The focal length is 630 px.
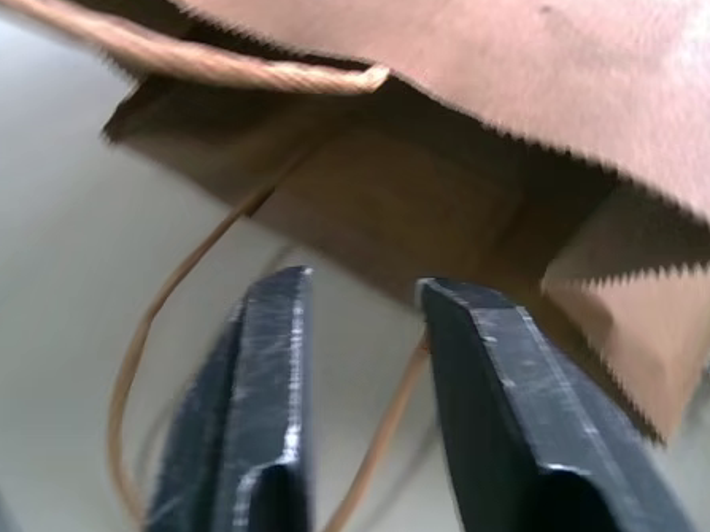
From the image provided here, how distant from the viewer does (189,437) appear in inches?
2.42

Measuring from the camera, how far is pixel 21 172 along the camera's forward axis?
0.821 feet

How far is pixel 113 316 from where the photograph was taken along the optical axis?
8.10 inches

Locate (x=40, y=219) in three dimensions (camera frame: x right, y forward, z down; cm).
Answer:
(-12.2, 23.5, -1.8)

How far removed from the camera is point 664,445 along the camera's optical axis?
0.157 metres

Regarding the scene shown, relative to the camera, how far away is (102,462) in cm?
18.1

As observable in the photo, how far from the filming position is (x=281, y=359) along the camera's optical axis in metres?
0.069

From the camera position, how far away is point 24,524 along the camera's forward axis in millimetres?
176

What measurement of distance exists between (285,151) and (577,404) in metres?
0.169

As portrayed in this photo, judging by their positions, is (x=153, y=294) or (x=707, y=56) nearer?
(x=707, y=56)

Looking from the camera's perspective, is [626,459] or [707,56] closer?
[626,459]

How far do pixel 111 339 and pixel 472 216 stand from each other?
122mm

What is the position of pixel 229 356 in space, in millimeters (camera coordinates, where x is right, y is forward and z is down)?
(-14, 70, 10)

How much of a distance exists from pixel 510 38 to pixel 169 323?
13.6 centimetres

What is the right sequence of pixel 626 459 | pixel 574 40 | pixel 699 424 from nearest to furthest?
pixel 626 459, pixel 574 40, pixel 699 424

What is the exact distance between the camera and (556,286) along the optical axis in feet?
0.361

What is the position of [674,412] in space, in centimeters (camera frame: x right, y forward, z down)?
(7.4, 15.2, 3.4)

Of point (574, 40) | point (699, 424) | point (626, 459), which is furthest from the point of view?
point (699, 424)

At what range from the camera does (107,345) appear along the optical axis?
0.201 m

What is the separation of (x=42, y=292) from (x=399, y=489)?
0.143 m

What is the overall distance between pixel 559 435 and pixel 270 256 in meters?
0.149

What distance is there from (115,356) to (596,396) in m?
0.166
